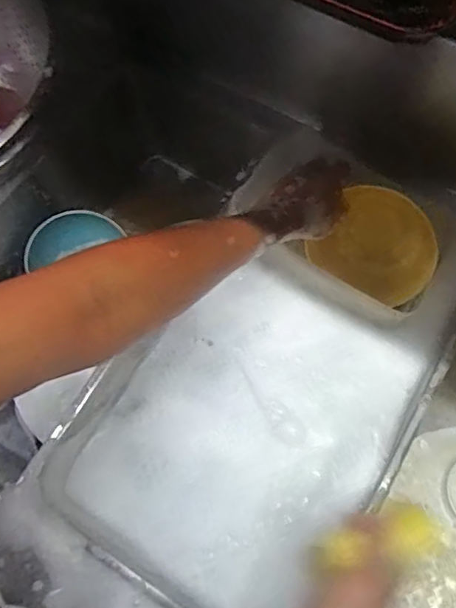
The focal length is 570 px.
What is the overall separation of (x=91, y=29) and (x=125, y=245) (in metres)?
0.510

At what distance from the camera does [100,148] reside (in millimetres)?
922

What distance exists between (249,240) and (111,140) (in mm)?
491

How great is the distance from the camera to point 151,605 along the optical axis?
1.884 ft

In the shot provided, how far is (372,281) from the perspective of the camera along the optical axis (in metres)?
0.709

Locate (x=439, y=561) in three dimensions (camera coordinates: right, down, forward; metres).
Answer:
(0.273, 0.327, 0.754)

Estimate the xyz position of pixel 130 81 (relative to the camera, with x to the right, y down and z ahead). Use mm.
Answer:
(-142, -329, 828)

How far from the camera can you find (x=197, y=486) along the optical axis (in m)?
0.648

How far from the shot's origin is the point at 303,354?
66.5 cm

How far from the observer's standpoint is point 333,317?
67.8cm

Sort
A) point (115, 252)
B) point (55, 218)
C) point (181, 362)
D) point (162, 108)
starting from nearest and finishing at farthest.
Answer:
point (115, 252)
point (181, 362)
point (55, 218)
point (162, 108)

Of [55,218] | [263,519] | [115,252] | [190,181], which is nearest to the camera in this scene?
[115,252]

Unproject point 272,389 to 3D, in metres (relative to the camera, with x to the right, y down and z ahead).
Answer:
(0.052, 0.095, 0.660)

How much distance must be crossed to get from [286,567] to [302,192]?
0.376 m

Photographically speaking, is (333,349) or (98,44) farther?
(98,44)

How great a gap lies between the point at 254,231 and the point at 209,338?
0.204 m

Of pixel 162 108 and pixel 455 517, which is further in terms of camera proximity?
pixel 162 108

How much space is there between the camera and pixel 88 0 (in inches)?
30.26

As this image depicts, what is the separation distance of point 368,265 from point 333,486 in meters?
0.262

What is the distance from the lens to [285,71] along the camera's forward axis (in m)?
0.820

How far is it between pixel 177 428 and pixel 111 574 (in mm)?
155

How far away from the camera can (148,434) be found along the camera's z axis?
0.674 metres

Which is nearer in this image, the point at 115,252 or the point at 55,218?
the point at 115,252
